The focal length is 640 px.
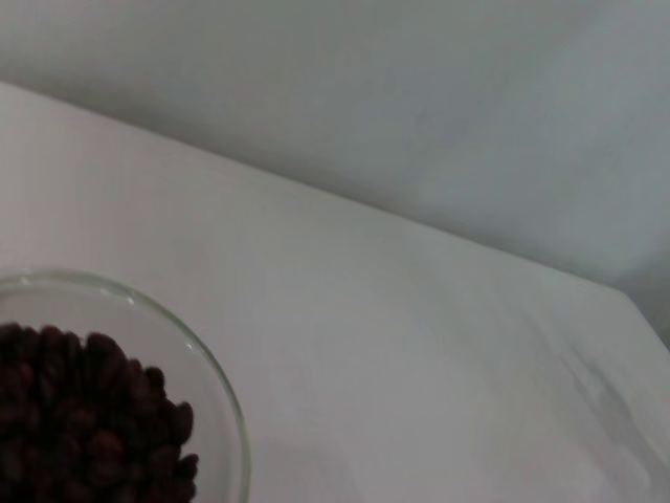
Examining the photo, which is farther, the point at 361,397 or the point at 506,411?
the point at 506,411

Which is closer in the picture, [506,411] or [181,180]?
[181,180]

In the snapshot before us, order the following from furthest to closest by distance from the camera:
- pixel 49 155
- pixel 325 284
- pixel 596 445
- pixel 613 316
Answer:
pixel 613 316
pixel 596 445
pixel 325 284
pixel 49 155

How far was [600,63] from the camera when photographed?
489mm

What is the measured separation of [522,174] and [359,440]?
1.114 ft

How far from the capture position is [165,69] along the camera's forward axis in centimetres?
36.0

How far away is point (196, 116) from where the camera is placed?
1.305 feet

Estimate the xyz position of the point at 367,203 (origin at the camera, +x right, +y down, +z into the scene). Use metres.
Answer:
(0.034, -0.043, 0.535)

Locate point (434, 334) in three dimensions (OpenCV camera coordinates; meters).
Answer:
(0.076, 0.057, 0.454)

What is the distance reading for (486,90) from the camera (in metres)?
0.47

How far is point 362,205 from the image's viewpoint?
0.51 metres

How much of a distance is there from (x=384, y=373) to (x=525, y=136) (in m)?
0.26

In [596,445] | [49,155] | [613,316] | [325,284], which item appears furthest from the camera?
[613,316]

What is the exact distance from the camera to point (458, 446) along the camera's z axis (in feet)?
1.26

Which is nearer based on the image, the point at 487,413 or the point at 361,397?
the point at 361,397

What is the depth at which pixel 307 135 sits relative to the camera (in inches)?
17.60

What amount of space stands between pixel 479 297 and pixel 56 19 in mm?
384

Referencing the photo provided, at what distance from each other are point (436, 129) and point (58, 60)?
272 millimetres

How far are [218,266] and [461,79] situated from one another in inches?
9.08

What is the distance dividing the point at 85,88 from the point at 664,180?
1.876 ft

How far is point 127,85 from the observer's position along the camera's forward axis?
0.36m

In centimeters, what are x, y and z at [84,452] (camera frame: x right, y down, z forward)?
(-5.8, 4.7, 15.2)

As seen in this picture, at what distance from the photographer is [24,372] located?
15.3 cm
